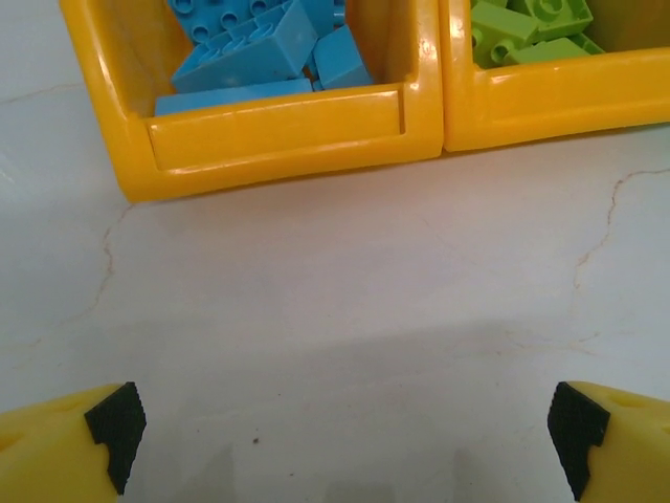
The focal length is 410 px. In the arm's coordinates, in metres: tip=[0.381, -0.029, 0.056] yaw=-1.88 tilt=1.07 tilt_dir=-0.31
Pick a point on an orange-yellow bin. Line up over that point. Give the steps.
Orange-yellow bin: pixel (131, 44)
Going straight down, the gripper lands at: (343, 441)
Offset right in the image ≈ -0.077 m
Offset up in the image ≈ 0.127 m
Image right, in the arm's axes = (cos(yaw), sin(yaw)) = (cos(-1.88), sin(-1.88)) = (-0.304, -0.953)
Image up, in the arm's axes = (-sin(yaw), cos(yaw)) = (0.953, -0.304)
Move = offset right · image right + offset up · image up = -0.077 · (-0.304, -0.953) + 0.127 · (0.953, -0.304) = (0.144, 0.035) m
New position = tip + move = (0.381, -0.029) + (0.144, 0.035) = (0.525, 0.006) m
Length of the move = √(0.144² + 0.035²) = 0.148 m
Already lined up (within 0.02 m)? 0.148 ≥ 0.02, so no
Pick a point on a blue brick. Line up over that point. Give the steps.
Blue brick: pixel (268, 47)
Going straight down, the gripper lands at: (343, 441)
Offset right in the image ≈ -0.028 m
Offset up in the image ≈ 0.140 m
Image right, in the arm's axes = (cos(yaw), sin(yaw)) = (cos(-1.88), sin(-1.88)) = (-0.304, -0.953)
Image up, in the arm's axes = (-sin(yaw), cos(yaw)) = (0.953, -0.304)
Move = offset right · image right + offset up · image up = -0.028 · (-0.304, -0.953) + 0.140 · (0.953, -0.304) = (0.142, -0.016) m
New position = tip + move = (0.381, -0.029) + (0.142, -0.016) = (0.523, -0.045) m
Length of the move = √(0.142² + (-0.016)²) = 0.143 m
Already lined up (within 0.02 m)? 0.143 ≥ 0.02, so no
